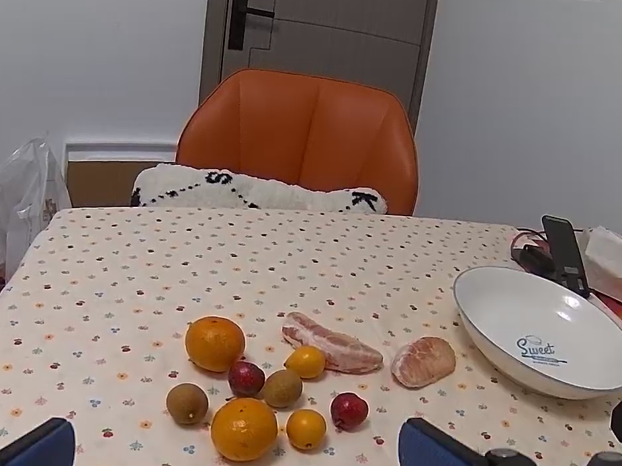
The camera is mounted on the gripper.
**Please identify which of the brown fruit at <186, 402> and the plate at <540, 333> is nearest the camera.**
the brown fruit

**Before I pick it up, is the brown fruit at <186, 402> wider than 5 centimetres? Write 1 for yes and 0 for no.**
0

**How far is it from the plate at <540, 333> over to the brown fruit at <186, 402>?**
36.9 centimetres

